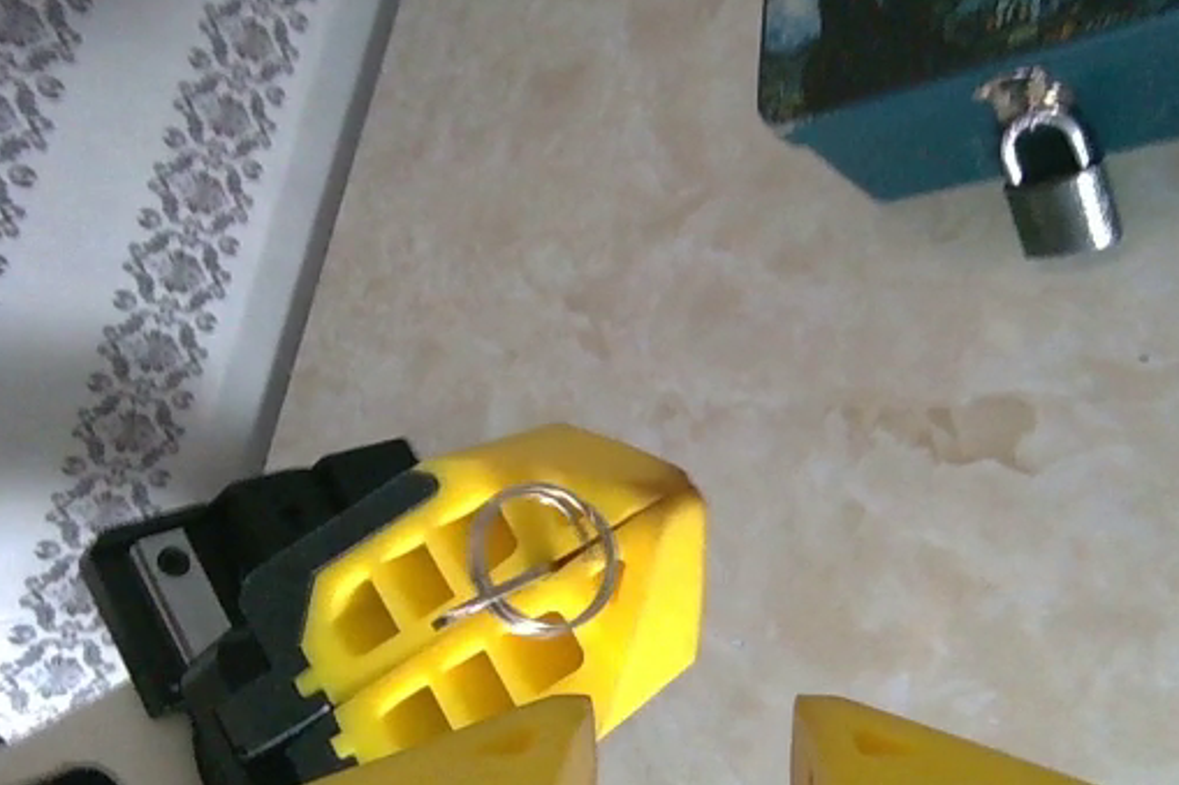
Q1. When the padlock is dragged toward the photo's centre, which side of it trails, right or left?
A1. Right.

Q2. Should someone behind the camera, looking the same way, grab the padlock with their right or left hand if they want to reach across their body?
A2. Left.

